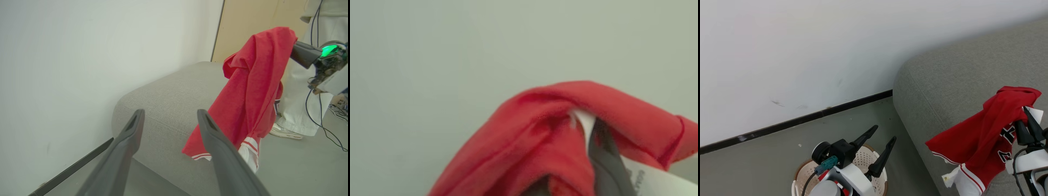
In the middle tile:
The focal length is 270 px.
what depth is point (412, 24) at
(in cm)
It's 57.2 cm away.

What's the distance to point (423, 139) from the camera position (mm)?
Estimated at 675 mm.

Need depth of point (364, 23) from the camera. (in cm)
The depth is 56.9 cm.

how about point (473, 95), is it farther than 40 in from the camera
No

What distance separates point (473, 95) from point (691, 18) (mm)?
Estimated: 518 mm.

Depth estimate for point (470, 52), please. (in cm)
59.7 cm.

